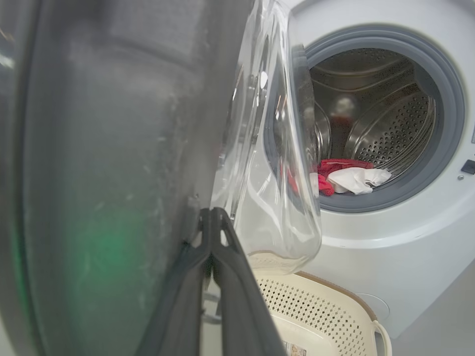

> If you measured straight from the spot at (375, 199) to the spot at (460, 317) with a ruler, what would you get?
About 566 mm.
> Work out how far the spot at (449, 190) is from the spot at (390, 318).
roughly 326 mm
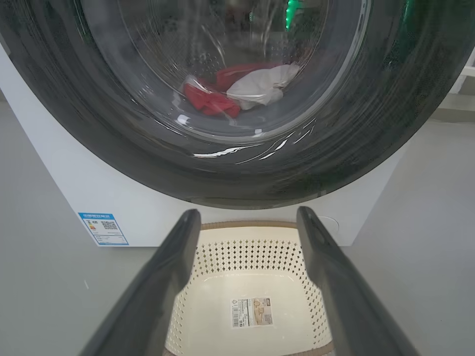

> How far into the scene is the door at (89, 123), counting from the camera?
That's 307 mm.
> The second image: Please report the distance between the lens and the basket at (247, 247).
Around 491 mm.
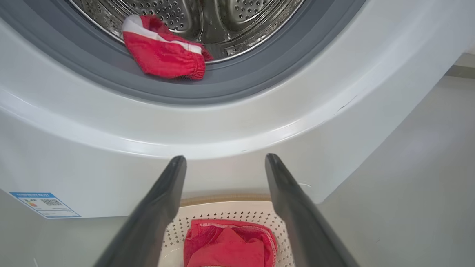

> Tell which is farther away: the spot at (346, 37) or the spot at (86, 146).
Farther: the spot at (86, 146)
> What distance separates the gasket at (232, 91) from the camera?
223 mm or so.
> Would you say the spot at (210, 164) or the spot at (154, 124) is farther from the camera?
I think the spot at (210, 164).
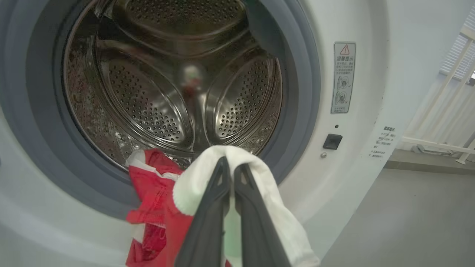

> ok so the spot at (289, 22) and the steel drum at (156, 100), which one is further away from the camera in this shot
The steel drum at (156, 100) lies farther out.
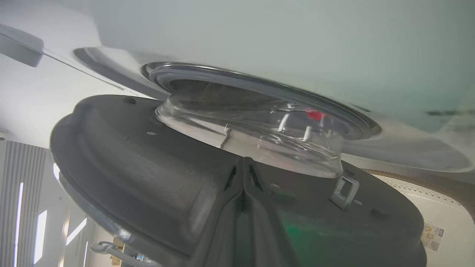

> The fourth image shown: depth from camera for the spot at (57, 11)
That's 138 mm.
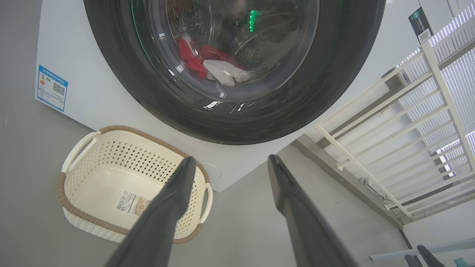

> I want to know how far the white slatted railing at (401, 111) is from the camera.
1182 mm.
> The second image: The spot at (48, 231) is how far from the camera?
Somewhere near 620 mm.
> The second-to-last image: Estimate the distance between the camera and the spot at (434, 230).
Somewhere near 385 mm.
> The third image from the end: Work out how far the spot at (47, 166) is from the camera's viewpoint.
180 mm from the camera.
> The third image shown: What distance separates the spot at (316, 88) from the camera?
The camera is 226 mm from the spot at (316, 88).
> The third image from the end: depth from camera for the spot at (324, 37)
175 mm from the camera.
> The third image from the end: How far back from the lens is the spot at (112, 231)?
It's roughly 238 mm from the lens.
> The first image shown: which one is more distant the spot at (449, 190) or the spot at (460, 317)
That's the spot at (460, 317).
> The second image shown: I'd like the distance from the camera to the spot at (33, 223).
Roughly 632 mm from the viewpoint.
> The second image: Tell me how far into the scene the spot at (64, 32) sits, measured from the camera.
Looks like 261 mm.
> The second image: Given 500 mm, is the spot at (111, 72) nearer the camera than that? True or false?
True.
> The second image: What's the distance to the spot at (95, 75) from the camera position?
Depth: 291 mm.
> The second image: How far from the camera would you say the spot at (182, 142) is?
I'd estimate 346 mm.
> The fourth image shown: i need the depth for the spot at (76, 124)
Looks like 225 mm.
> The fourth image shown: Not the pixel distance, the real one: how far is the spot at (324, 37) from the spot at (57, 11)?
About 238 mm, straight-line.
